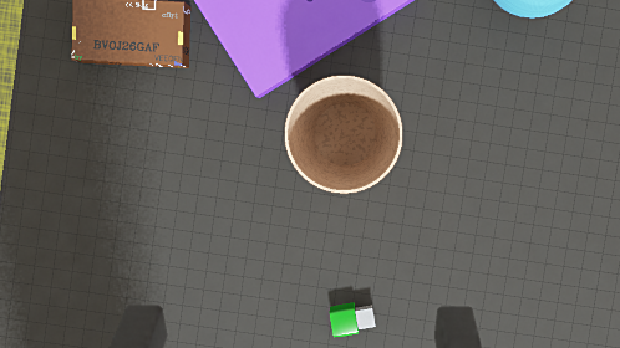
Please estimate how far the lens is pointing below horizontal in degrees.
85
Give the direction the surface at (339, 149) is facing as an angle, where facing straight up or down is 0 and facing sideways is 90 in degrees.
0
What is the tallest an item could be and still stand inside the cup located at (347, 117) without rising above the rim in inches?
4
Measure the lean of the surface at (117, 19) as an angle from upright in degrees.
90
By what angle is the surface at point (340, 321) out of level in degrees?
2
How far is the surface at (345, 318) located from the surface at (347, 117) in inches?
6
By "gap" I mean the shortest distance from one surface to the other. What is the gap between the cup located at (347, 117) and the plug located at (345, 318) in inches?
4
